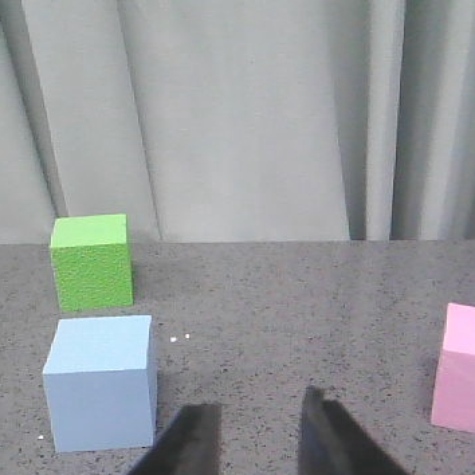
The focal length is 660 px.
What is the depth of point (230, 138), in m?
0.641
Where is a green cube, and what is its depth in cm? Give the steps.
Location: (89, 248)
Opposite edges: (86, 216), (95, 307)
Size in the image = √((95 − 86)² + (307 − 216)²) = 91 px
Actual size ≈ 7.9 cm
Depth = focal length × actual size / size in the image = 660 × 7.9 / 91 = 57.3 cm
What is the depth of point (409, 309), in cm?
55.9
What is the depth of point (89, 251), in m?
0.535
